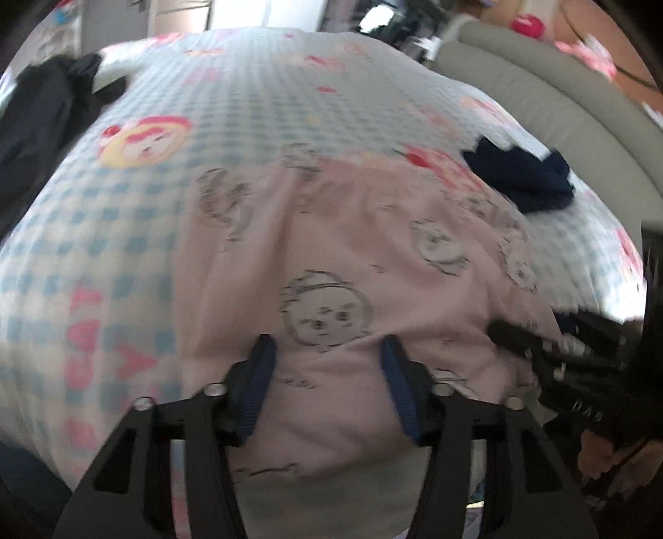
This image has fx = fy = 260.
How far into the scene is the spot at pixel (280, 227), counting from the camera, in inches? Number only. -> 4.9
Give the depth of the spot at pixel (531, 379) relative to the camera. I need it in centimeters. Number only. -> 12.6
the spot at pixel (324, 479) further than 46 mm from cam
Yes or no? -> Yes.
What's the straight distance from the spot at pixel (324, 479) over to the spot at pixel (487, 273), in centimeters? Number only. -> 15.7
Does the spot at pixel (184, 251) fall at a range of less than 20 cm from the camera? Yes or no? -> Yes.
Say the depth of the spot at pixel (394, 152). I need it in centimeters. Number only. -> 26.7
